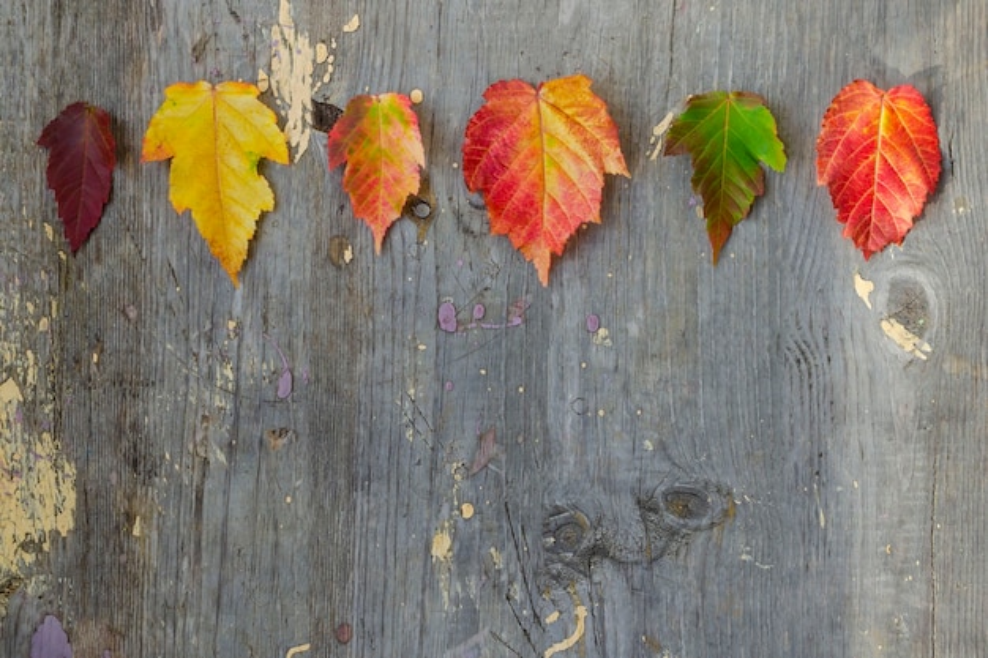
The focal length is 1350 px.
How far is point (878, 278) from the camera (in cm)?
51.7
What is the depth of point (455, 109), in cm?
52.5
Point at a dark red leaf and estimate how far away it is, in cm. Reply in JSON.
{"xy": [79, 168], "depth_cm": 53.0}
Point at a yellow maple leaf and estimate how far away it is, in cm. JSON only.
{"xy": [217, 160], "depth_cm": 51.5}
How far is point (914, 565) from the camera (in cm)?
51.8
